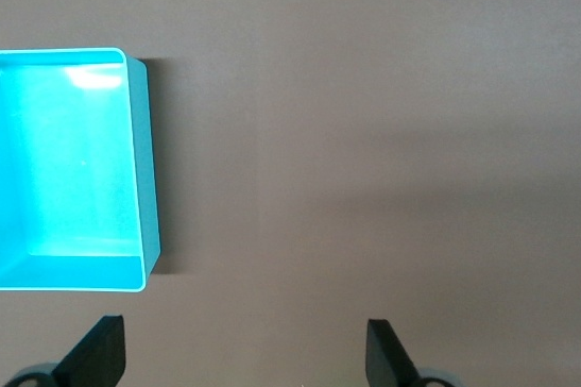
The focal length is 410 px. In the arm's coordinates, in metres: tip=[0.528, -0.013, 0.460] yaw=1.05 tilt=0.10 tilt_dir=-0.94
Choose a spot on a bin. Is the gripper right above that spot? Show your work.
Bin: pixel (140, 183)
Going straight down, the gripper lands at: (278, 171)
Offset right in the image ≈ -0.184 m
Offset up in the image ≈ -0.003 m
Image right, in the arm's axes = (cos(yaw), sin(yaw)) = (cos(1.05), sin(1.05)) = (0.498, 0.867)
Image up, in the arm's axes = (-sin(yaw), cos(yaw)) = (-0.867, 0.498)
Move = offset right × image right + offset up × image up = -0.184 × (0.498, 0.867) + (-0.003) × (-0.867, 0.498) = (-0.089, -0.161) m
Target = tip + move = (0.528, -0.013) + (-0.089, -0.161) = (0.439, -0.174) m
Length of the move = √((-0.089)² + (-0.161)²) = 0.184 m
Lined up (within 0.02 m)? 0.184 ≥ 0.02, so no
